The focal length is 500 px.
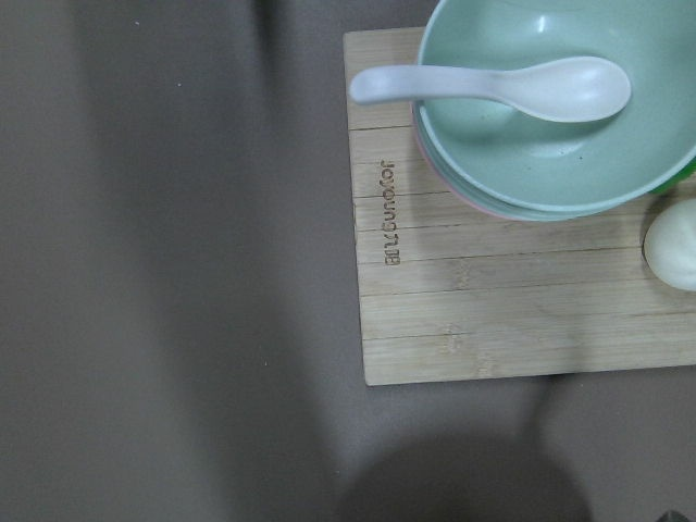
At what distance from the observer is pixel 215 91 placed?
34.8 centimetres

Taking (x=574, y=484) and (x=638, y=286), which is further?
(x=574, y=484)

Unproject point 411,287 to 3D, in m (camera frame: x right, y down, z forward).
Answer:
(0.043, 0.020, 0.347)

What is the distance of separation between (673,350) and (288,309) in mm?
272

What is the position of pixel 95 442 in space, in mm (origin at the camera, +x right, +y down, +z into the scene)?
(-189, 136, 372)

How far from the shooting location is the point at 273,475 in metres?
0.373

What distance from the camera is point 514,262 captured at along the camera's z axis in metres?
0.344

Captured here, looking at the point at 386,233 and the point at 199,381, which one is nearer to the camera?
the point at 386,233

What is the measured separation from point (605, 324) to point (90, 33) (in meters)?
0.408

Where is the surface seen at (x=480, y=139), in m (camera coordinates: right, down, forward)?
(0.073, -0.067, 0.280)

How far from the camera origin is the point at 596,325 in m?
0.348

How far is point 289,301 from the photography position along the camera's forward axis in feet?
1.184

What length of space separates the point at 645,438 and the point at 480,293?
169 mm

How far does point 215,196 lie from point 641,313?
30.7 centimetres

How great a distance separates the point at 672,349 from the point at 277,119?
0.318 m

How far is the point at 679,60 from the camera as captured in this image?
0.805 feet

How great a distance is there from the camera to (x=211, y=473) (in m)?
0.374

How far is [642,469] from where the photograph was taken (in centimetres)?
37.0

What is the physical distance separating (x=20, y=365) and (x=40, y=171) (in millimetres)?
143

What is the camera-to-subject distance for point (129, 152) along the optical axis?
35.2cm

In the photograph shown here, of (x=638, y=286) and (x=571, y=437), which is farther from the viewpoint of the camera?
(x=571, y=437)
